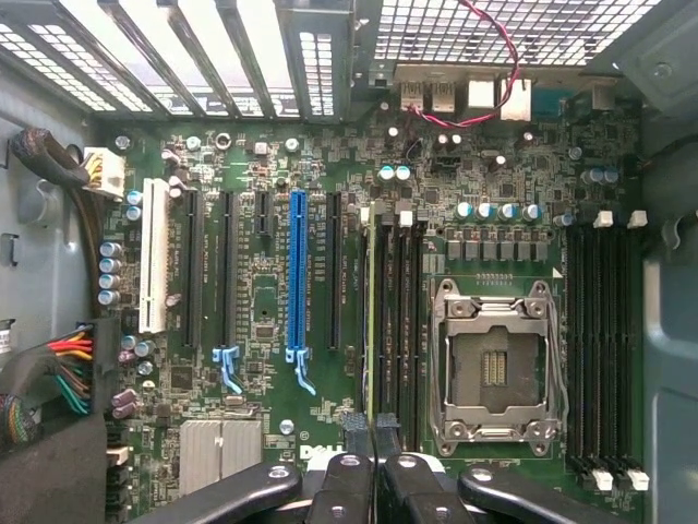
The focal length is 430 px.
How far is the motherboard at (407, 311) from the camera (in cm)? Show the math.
Real span ≈ 31.6 cm
Edges: (105, 311), (637, 311)
Span in pixels = 637 - 105 = 532 px
Distance = focal length * real span / span in pixels = 430 * 31.6 / 532 = 25.5 cm
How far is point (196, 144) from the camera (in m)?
0.254
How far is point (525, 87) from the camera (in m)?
0.231
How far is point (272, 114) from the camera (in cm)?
24.5
